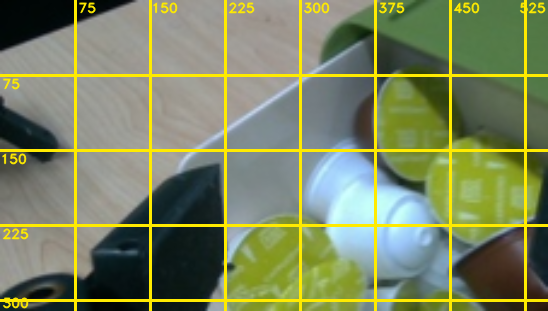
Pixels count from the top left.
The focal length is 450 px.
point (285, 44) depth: 432 mm
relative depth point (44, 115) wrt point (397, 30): 199 mm
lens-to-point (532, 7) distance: 198 mm
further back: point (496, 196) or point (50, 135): point (50, 135)
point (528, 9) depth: 197 mm
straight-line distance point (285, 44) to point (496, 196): 291 mm
